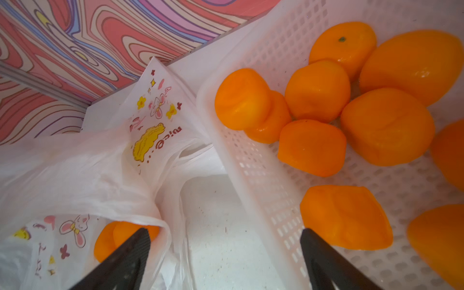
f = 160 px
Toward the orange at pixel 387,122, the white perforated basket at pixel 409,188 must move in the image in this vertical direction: up.
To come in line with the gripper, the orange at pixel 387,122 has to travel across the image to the left.
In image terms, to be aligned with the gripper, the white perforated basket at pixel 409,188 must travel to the left.
